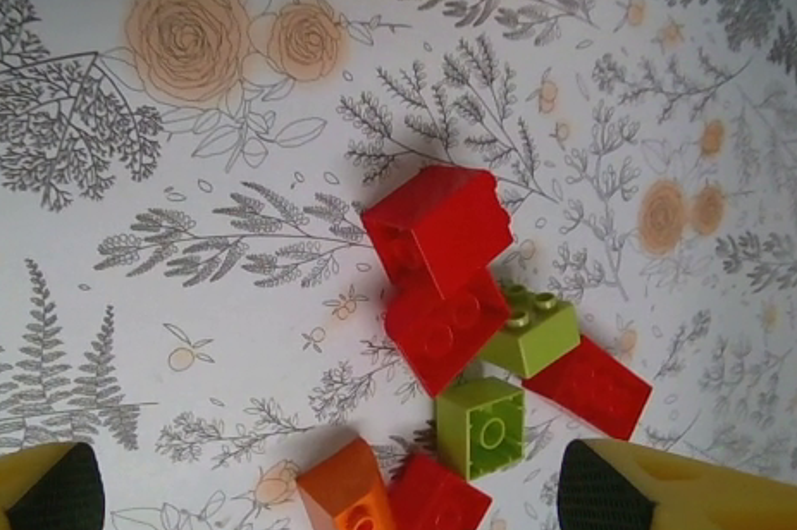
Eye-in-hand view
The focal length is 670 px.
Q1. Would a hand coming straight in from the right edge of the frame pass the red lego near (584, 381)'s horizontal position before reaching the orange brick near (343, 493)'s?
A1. Yes.

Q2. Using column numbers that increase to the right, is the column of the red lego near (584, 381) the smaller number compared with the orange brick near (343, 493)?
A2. No.

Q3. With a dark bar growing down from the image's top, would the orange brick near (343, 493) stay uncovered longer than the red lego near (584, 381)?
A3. Yes.

